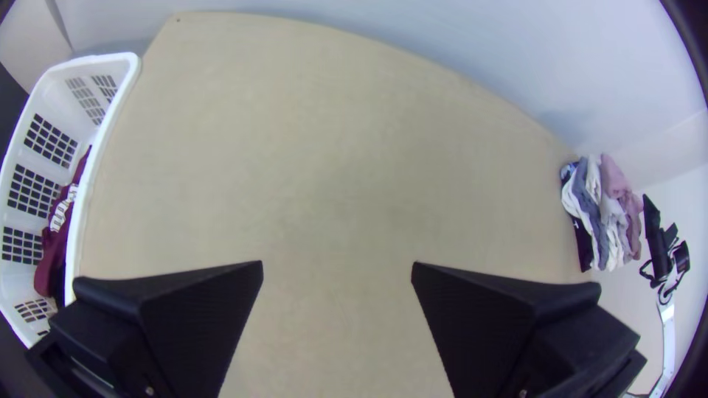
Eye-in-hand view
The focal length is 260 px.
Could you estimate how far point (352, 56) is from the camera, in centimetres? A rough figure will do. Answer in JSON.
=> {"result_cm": 37}
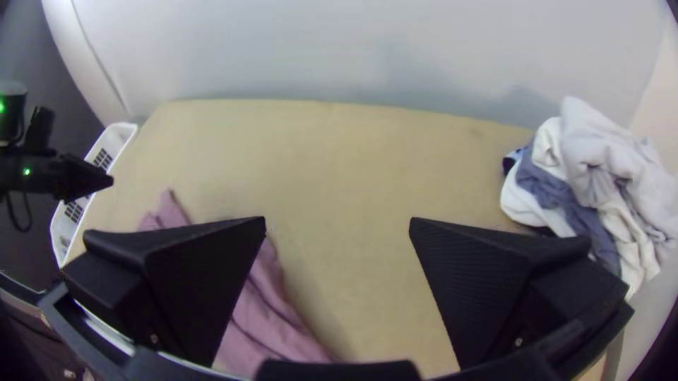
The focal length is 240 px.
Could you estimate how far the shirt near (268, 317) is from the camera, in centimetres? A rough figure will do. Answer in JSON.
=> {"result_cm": 25}
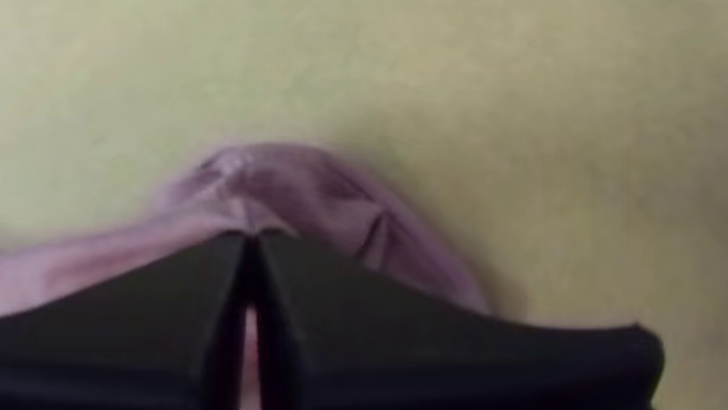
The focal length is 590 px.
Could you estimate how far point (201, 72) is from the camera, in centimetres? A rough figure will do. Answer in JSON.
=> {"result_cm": 19}
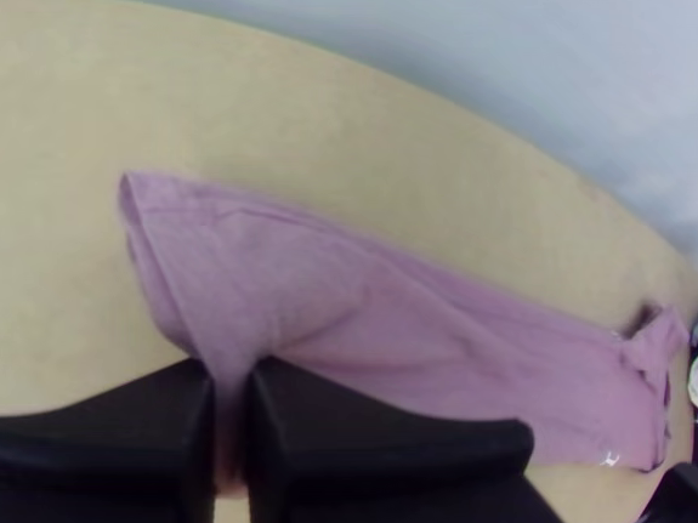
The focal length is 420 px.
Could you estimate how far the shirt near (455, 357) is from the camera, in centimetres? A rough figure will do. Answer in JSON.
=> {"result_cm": 25}
